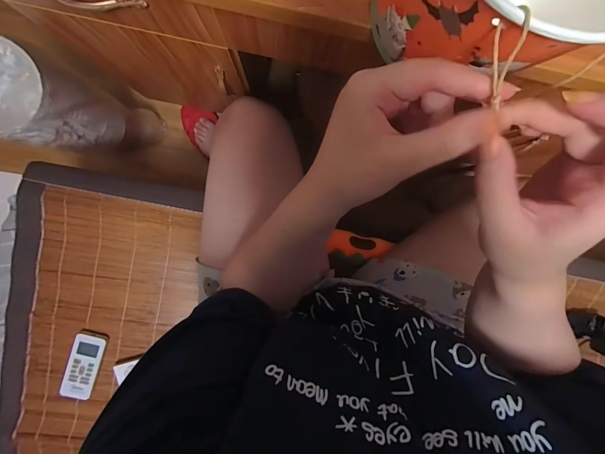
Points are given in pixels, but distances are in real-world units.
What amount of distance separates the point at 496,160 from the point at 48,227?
70.7 cm

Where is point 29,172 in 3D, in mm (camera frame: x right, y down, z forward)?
(-467, -94, 533)

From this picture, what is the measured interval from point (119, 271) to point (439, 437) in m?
0.615

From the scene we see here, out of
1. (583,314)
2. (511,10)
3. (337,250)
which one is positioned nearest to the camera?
(511,10)

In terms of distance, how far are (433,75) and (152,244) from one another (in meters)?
0.573

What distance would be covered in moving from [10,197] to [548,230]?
0.798m

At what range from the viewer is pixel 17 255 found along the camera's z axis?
561 millimetres

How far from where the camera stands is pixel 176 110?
970mm

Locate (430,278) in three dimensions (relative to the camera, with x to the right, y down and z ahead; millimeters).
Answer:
(204, 82, 496)

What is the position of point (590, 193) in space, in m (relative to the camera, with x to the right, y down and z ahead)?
(0.146, -0.017, 0.158)

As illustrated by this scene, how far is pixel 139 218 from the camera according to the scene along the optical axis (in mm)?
573

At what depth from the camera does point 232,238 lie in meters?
0.451

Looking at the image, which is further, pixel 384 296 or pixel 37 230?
pixel 37 230

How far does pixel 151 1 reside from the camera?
1.104 ft

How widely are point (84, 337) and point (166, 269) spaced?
0.200 meters

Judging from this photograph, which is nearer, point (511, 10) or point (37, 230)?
point (511, 10)

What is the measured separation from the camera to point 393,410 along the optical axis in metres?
0.263

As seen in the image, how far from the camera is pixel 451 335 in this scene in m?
0.312

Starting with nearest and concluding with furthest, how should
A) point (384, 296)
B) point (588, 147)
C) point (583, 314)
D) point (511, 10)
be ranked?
point (511, 10)
point (588, 147)
point (384, 296)
point (583, 314)

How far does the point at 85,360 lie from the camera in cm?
60.4

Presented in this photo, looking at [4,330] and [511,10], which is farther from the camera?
[4,330]

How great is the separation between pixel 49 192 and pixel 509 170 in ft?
2.233

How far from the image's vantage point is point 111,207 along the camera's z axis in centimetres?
58.5
